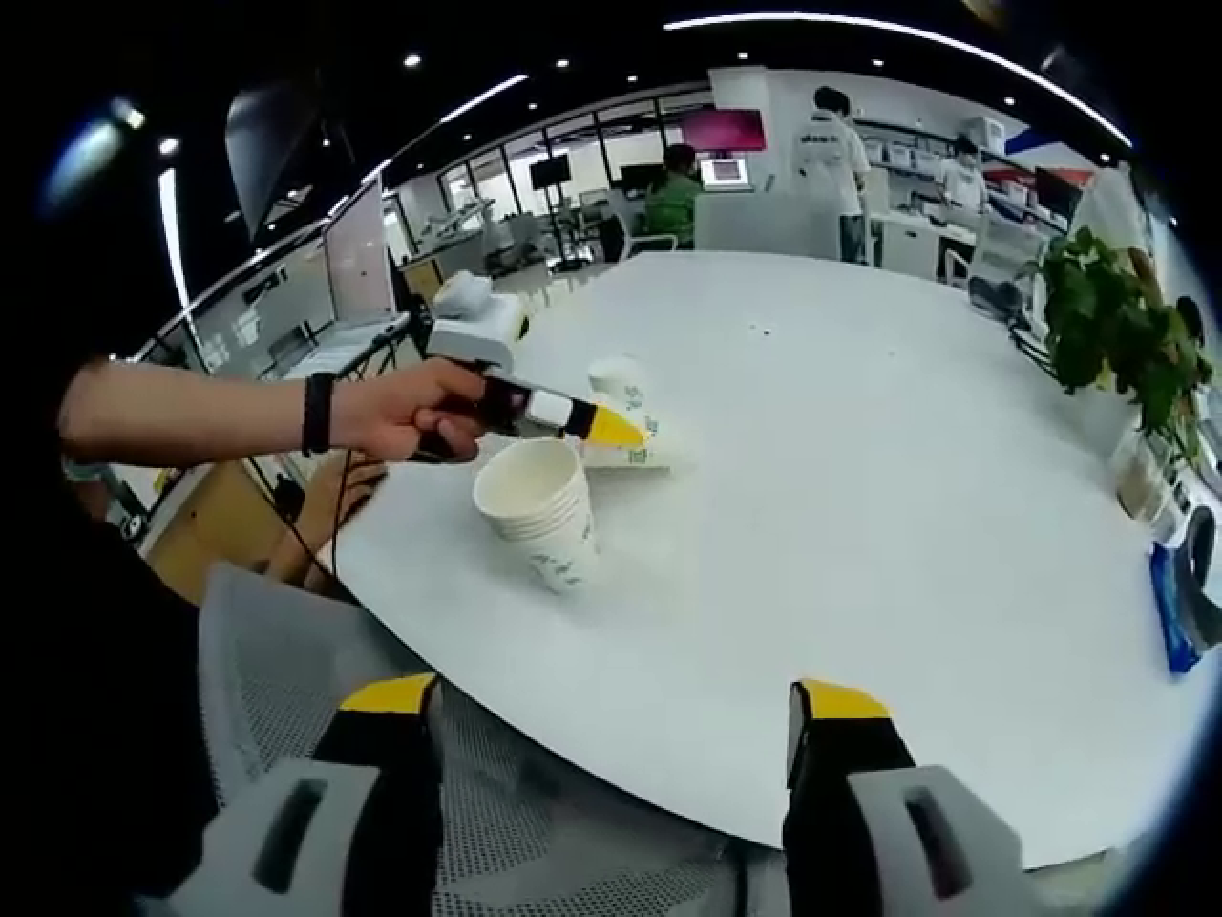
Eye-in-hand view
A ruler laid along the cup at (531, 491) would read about 11 centimetres.
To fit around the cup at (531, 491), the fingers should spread 6 centimetres.
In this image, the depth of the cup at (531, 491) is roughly 29 centimetres.
